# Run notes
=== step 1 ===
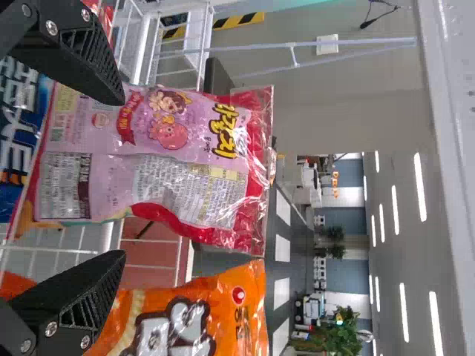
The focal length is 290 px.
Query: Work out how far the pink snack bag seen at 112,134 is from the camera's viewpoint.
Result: approx. 243 millimetres
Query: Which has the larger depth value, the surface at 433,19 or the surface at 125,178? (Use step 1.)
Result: the surface at 433,19
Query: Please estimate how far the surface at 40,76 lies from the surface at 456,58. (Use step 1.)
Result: approx. 408 millimetres
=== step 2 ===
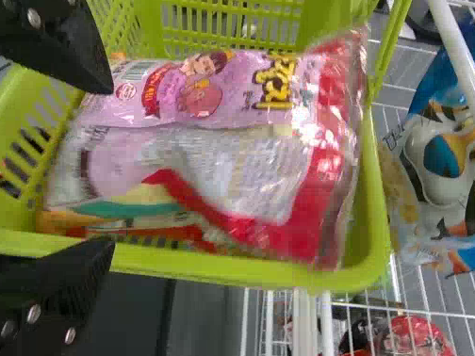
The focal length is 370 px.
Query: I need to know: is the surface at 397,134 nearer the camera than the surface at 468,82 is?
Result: no
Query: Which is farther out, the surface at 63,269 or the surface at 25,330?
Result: the surface at 63,269
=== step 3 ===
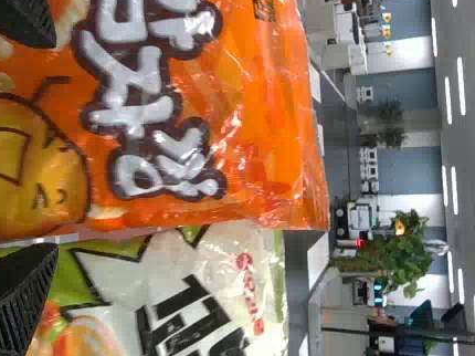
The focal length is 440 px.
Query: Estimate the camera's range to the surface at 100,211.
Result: approx. 209 millimetres
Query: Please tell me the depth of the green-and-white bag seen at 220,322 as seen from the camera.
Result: approx. 226 millimetres
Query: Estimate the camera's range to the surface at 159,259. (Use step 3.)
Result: approx. 224 millimetres
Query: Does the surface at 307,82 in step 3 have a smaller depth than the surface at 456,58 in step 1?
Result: yes
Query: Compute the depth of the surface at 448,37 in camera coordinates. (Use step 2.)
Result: approx. 236 millimetres
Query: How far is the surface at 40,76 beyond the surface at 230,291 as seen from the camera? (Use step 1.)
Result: approx. 54 millimetres
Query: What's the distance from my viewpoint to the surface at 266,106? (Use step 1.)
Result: approx. 313 millimetres
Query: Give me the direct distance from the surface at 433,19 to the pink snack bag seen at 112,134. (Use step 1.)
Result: approx. 322 millimetres
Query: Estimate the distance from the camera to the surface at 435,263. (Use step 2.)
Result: approx. 444 millimetres
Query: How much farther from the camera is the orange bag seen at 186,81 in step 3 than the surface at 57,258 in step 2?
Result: 52 millimetres
